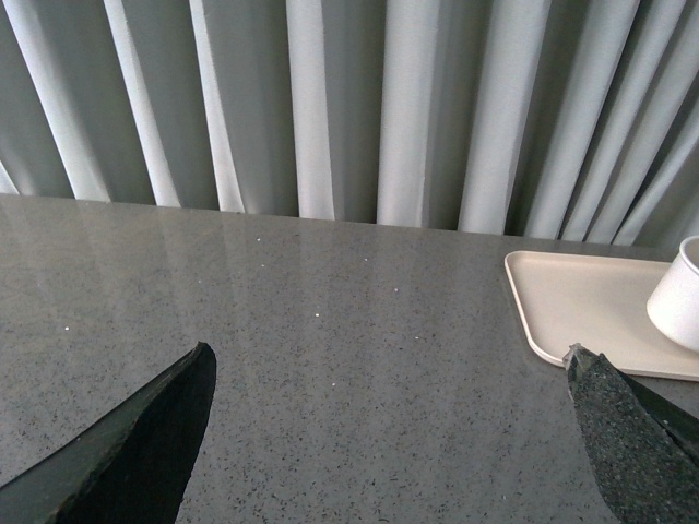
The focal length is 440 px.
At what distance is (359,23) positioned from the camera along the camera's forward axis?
56.0 cm

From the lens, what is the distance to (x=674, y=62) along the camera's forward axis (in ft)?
1.643

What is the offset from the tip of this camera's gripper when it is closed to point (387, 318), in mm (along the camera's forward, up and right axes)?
(392, -35, 35)

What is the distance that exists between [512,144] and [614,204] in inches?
6.91

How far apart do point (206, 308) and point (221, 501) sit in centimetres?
24.1

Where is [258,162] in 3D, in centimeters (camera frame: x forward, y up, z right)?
(67.5, 16.5, -14.0)

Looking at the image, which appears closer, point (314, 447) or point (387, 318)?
point (314, 447)

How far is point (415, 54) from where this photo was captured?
54.1cm

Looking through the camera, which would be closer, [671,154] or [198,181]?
[671,154]

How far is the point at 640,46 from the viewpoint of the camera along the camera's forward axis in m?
0.497

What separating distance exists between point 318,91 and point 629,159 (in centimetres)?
42.6

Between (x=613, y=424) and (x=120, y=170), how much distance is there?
832 millimetres

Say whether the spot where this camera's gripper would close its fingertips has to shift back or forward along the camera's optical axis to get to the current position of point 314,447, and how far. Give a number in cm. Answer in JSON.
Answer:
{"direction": "forward", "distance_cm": 24.8}

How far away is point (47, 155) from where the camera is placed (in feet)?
2.448

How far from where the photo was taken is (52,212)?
2.373ft

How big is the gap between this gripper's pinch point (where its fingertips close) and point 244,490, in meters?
0.272

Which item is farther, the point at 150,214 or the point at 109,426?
the point at 150,214

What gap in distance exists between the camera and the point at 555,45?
0.542 m

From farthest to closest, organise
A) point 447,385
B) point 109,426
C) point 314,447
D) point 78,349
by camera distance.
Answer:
point 78,349, point 447,385, point 314,447, point 109,426

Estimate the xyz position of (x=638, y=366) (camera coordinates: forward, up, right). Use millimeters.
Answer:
(433, -98, 291)

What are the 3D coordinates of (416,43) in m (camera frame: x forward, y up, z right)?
(0.535, 0.278, 0.084)

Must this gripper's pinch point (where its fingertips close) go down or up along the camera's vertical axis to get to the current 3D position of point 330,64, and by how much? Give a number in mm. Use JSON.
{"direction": "up", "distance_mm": 284}

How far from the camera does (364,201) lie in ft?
2.324

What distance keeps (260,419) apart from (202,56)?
46.9 cm

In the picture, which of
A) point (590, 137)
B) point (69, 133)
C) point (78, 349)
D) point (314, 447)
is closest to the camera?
point (314, 447)

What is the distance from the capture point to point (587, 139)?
568 millimetres

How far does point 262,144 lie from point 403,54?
246 millimetres
